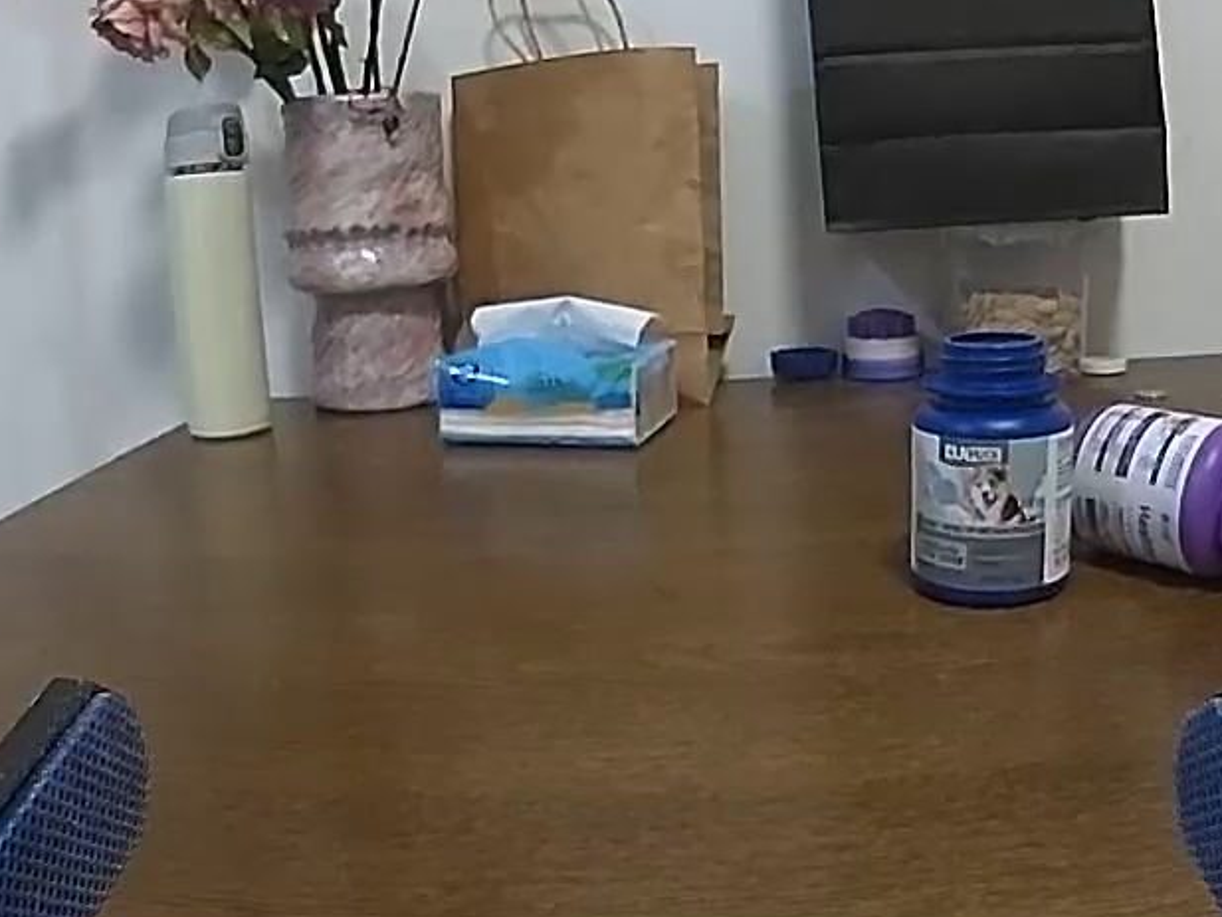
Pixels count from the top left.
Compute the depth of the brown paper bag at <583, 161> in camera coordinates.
903 millimeters, roughly.
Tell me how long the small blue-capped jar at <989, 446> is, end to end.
102 millimeters, roughly.
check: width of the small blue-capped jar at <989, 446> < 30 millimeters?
no
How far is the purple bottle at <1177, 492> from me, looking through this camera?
The camera is 434 millimeters from the purple bottle at <1177, 492>.
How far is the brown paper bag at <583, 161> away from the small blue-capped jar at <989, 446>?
~529 millimeters
